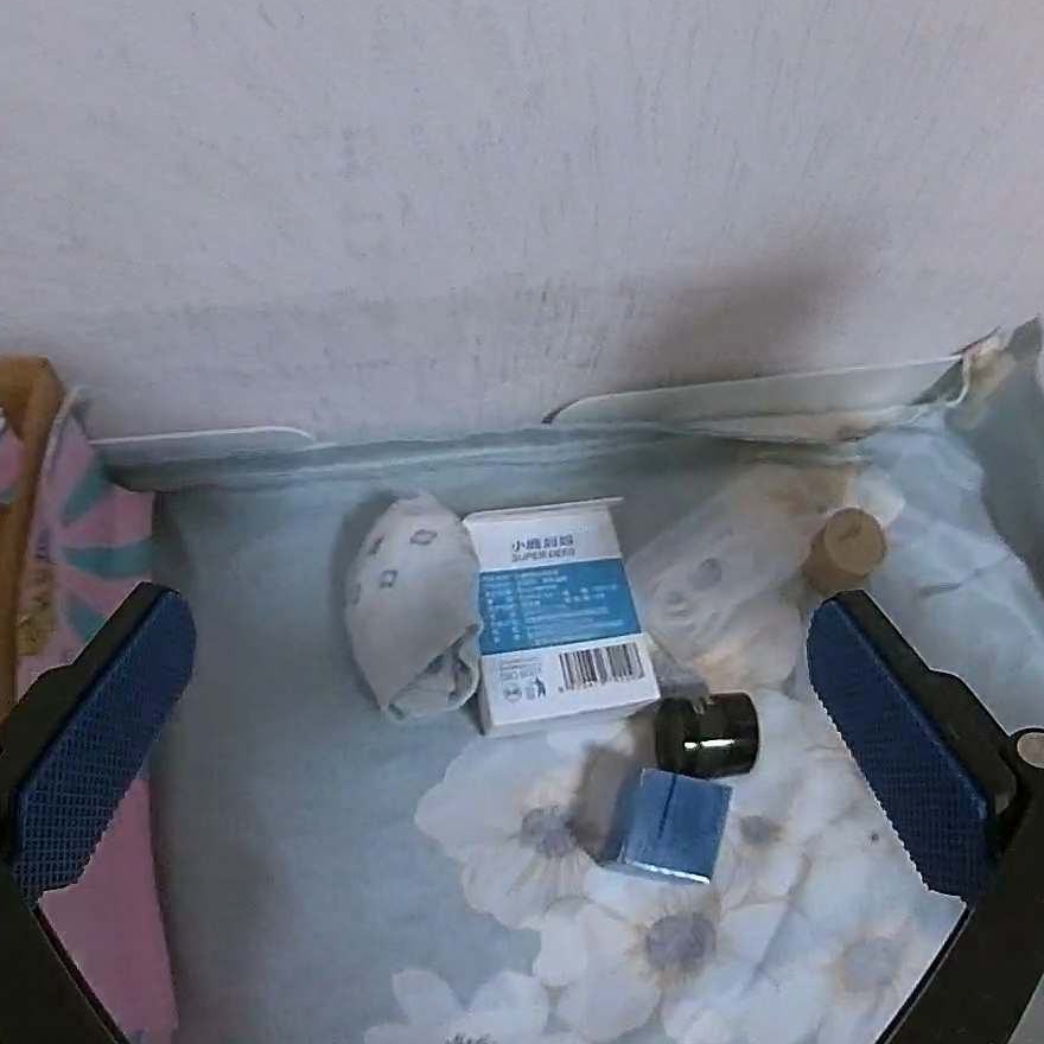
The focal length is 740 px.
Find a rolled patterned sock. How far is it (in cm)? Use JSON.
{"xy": [412, 609], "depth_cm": 30.4}
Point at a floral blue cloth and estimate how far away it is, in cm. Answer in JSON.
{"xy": [290, 847], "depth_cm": 25.0}
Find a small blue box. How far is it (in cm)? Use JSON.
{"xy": [662, 827], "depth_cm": 24.9}
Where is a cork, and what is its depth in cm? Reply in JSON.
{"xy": [847, 547], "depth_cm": 33.5}
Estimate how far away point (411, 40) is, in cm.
17.5
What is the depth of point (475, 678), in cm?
29.5
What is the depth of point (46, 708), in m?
0.071
